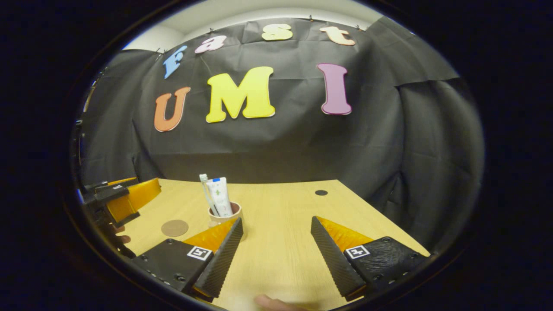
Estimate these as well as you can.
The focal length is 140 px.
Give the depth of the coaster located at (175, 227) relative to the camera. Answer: Roughly 28.0 cm
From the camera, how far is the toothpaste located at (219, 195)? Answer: Roughly 28.2 cm
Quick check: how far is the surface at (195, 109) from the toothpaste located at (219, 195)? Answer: Roughly 58.4 cm
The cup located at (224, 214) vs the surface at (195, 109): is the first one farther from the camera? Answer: Nope
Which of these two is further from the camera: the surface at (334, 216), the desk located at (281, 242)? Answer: The surface at (334, 216)
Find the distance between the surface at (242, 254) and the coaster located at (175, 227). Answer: Roughly 23.9 cm
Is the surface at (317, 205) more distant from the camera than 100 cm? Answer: Nope
